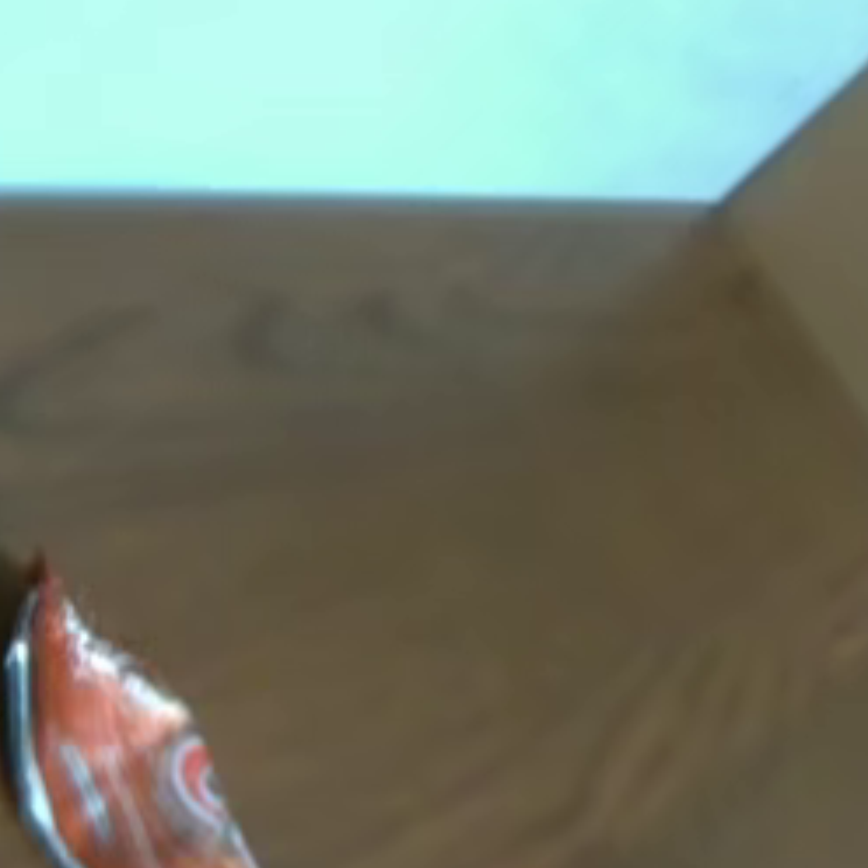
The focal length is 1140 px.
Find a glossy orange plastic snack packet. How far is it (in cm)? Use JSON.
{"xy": [120, 803], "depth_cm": 33.1}
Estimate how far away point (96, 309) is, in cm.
48.3
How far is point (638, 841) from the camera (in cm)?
48.4
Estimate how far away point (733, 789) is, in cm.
54.1
